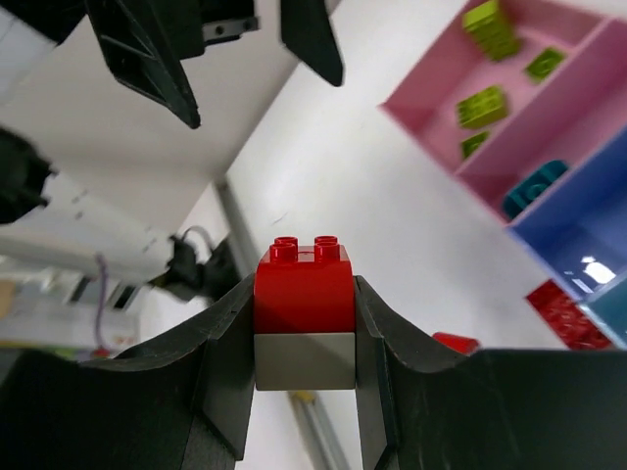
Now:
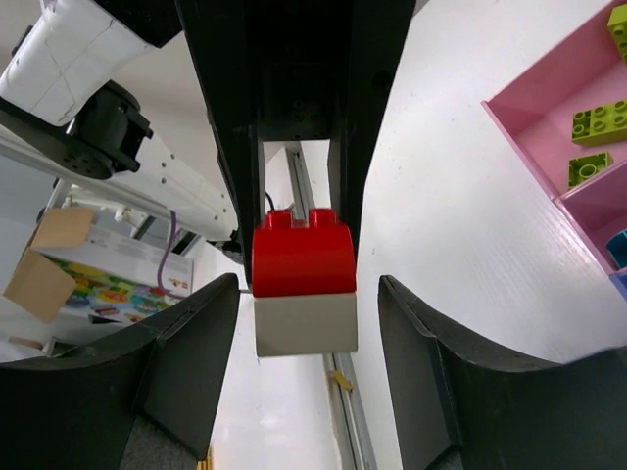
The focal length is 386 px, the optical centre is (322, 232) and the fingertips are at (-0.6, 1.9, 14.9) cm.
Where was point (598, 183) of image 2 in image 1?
[481, 154]
